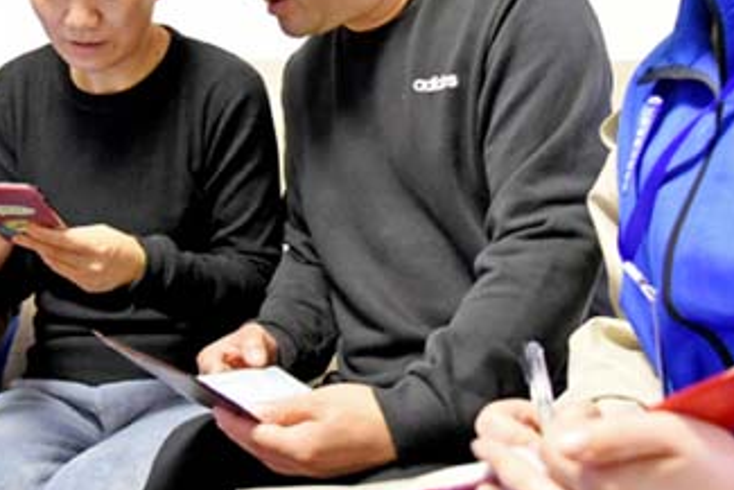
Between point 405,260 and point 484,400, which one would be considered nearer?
point 484,400

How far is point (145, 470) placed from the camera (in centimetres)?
141

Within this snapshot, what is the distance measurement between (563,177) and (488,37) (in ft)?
0.67

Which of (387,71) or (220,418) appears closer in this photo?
(220,418)

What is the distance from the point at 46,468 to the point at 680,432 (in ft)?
3.24

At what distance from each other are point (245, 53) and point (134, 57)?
55 centimetres

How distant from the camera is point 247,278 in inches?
65.1

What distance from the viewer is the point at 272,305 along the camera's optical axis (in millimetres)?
1548

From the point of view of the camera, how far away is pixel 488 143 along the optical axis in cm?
137

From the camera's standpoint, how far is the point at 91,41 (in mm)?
1664

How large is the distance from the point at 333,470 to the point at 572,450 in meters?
0.52

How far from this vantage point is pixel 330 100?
1553 mm

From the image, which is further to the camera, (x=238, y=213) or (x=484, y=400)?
(x=238, y=213)

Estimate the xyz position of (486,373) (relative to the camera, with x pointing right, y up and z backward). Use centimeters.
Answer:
(12, -13, -122)

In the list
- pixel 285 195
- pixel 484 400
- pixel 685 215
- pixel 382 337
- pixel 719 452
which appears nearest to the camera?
pixel 719 452

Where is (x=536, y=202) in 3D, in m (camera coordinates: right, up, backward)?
(0.18, 0.05, -1.30)

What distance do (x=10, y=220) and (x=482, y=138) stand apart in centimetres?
59

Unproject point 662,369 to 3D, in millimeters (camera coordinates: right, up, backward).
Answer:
(246, -102, -1026)

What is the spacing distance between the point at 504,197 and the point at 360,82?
30cm

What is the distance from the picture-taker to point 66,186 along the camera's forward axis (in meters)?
1.73

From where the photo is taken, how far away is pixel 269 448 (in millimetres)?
1176

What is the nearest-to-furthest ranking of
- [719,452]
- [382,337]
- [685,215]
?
1. [719,452]
2. [685,215]
3. [382,337]

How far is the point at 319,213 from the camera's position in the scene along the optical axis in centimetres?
154
